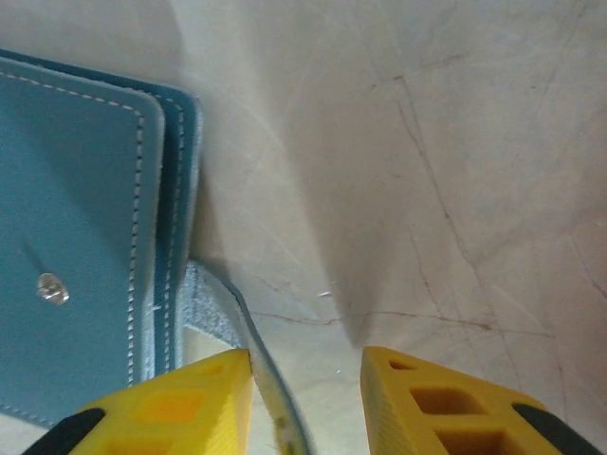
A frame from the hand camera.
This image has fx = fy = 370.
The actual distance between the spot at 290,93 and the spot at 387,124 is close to 2.1cm.
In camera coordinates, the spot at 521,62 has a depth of 6.6cm.
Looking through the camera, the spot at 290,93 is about 7.7cm away.
